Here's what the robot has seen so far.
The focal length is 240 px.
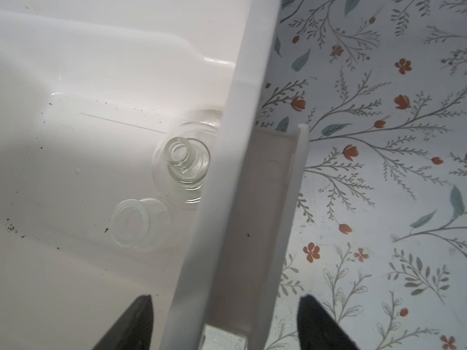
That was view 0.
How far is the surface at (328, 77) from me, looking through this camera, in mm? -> About 275 mm.
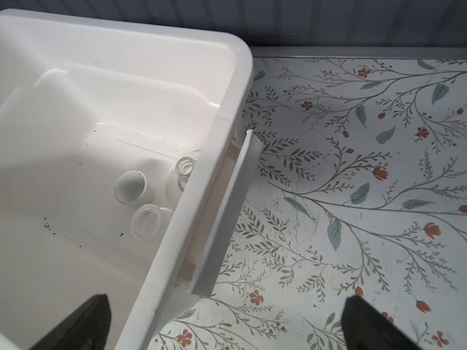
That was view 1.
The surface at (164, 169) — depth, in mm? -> About 348 mm.
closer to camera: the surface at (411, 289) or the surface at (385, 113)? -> The surface at (411, 289).
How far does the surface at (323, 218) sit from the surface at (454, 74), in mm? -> About 254 mm.
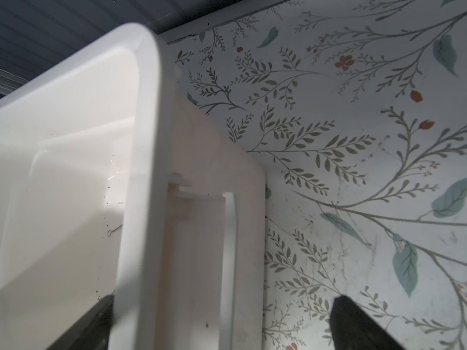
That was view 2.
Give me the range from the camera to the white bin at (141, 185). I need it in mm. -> About 88 mm.
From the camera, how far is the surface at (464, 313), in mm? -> About 163 mm.
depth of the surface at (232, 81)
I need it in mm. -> About 290 mm.
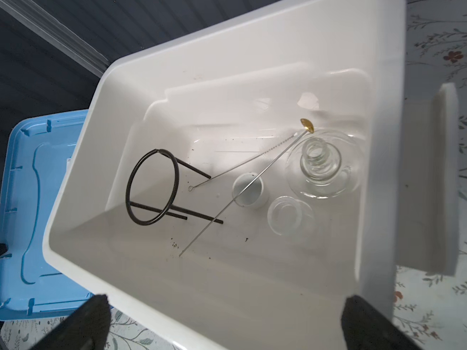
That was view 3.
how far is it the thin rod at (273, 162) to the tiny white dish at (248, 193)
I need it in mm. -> About 60 mm.
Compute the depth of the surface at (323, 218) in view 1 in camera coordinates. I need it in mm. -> About 289 mm.
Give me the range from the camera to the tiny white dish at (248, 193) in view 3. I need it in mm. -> About 308 mm.
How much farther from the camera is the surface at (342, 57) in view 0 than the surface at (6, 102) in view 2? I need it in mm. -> 96 mm.
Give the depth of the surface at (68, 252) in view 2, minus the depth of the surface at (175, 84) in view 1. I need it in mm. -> 97 mm.
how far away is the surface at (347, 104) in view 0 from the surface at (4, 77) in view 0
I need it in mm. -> About 368 mm.
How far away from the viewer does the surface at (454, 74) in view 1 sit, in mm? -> About 323 mm.
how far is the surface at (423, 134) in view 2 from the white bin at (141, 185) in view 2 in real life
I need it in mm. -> About 209 mm.
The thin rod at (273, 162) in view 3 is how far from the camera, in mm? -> About 337 mm.
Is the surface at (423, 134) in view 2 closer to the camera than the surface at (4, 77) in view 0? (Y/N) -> Y.
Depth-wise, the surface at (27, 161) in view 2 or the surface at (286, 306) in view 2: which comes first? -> The surface at (286, 306) in view 2.
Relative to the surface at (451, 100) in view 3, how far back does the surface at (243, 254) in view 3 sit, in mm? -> About 196 mm.
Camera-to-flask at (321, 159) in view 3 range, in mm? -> About 231 mm.
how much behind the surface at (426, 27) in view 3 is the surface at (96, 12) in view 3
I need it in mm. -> About 263 mm.
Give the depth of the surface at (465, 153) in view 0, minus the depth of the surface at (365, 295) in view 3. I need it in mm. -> 134 mm.
